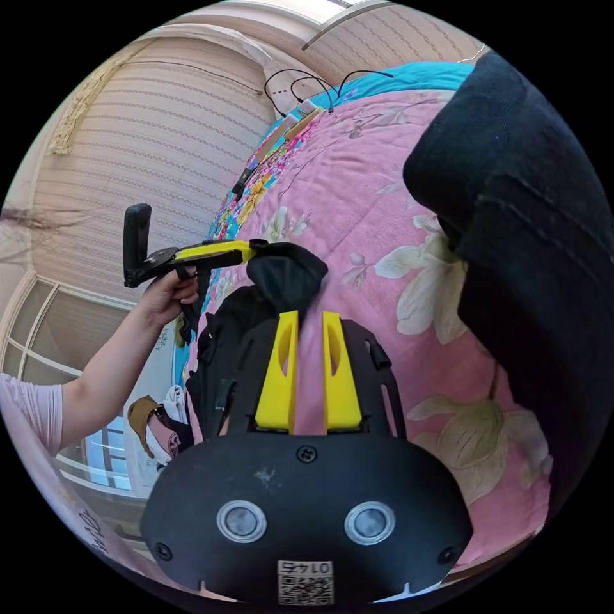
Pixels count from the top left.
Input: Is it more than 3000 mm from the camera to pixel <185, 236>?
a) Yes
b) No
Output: b
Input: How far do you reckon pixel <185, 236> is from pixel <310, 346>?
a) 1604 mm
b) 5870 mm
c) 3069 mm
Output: a
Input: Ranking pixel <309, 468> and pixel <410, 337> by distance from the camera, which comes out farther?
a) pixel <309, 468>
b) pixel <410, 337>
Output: b
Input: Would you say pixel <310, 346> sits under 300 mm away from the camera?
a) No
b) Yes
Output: b
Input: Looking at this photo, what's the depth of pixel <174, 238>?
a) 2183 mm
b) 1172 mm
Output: b
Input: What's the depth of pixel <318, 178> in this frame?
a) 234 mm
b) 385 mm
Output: a
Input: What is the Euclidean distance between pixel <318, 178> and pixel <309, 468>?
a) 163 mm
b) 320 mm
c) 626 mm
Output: b
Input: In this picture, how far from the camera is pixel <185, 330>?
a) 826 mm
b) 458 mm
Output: a
